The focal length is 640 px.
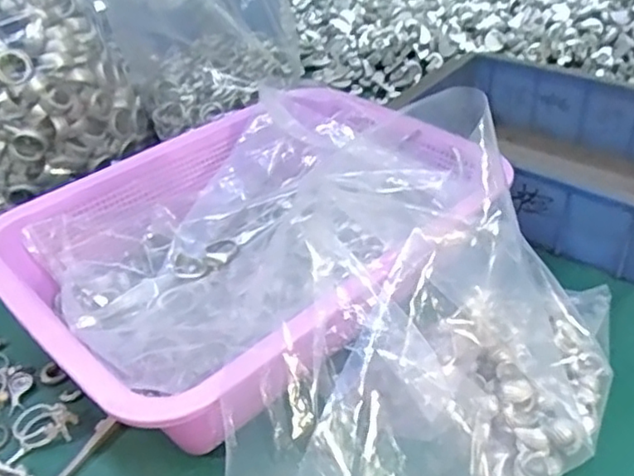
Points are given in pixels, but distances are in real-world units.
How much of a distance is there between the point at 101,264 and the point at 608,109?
1.412 ft

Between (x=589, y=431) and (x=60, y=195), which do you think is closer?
(x=589, y=431)

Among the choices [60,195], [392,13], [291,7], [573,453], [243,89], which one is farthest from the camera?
[291,7]

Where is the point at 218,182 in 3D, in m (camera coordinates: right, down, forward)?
(-0.071, -0.040, 0.469)

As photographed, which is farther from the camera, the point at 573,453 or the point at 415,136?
the point at 415,136

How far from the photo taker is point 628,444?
340 mm

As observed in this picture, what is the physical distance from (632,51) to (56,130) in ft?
1.758

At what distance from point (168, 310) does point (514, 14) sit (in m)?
0.548

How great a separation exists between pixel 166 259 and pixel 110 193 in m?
0.062

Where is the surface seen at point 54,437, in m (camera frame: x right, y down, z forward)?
(-0.149, 0.113, 0.375)

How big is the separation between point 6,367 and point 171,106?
260mm

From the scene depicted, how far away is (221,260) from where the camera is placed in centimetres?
43.3

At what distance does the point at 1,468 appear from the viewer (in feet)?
1.176

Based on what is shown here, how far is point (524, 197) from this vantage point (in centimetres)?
46.7

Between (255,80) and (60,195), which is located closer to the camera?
(60,195)

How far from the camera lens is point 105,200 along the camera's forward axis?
45.4 cm

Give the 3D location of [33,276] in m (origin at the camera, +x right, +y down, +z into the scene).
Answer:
(-0.181, 0.025, 0.423)

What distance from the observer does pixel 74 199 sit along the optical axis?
0.439 metres

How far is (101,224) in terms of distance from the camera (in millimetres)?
449

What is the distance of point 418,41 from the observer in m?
0.712

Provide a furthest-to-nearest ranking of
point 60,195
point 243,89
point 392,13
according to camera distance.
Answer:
point 392,13 > point 243,89 > point 60,195

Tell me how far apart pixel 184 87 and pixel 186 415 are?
0.355 m

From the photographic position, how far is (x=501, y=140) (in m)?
0.626
